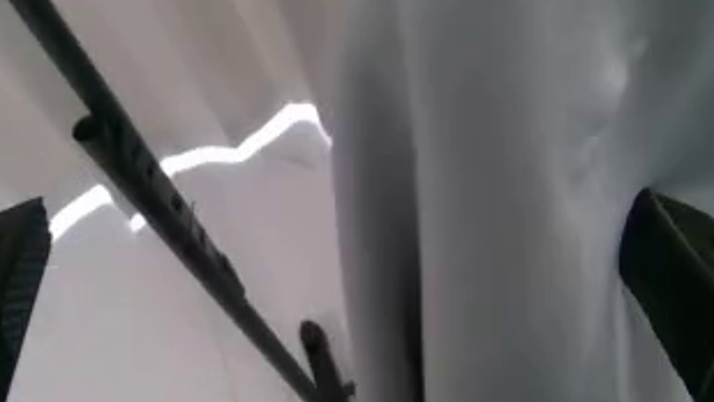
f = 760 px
the spot at (68, 216) z distance from camera	1.40 meters
distance camera to the spot at (137, 61)	1.23 meters
farther from camera (the spot at (199, 243) vs the spot at (280, 12))	The spot at (280, 12)
distance from camera to the spot at (10, 45)	1.11 meters
depth of the spot at (151, 183)	0.55 meters
distance camera to the spot at (229, 116)	1.39 meters
distance from the spot at (137, 61) to the spot at (199, 243)	0.71 meters
